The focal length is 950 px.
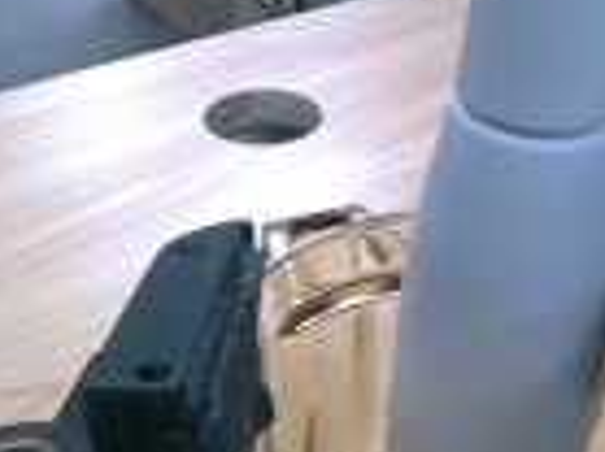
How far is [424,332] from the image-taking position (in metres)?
0.097

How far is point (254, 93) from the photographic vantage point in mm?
419

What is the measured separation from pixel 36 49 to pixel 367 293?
5.578 feet

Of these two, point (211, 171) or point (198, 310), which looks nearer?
point (198, 310)

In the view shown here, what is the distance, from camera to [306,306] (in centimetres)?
16.7

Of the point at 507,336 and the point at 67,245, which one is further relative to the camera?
the point at 67,245

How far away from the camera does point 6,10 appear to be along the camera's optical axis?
191.0cm

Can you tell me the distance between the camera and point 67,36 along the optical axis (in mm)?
1812

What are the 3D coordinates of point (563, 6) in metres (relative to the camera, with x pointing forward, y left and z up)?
(0.081, -0.023, 0.019)

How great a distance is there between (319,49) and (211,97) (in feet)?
0.225

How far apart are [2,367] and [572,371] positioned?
217mm

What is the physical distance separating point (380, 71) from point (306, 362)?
28.7 cm

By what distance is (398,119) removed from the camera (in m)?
0.399

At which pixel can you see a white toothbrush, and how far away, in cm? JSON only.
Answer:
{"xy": [528, 262], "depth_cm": 8.9}

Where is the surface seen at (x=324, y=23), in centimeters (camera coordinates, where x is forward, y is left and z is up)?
(48.2, -1.2, 10.2)

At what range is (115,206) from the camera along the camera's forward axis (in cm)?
34.6

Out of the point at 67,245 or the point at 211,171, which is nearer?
the point at 67,245

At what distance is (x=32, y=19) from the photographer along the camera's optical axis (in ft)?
6.186
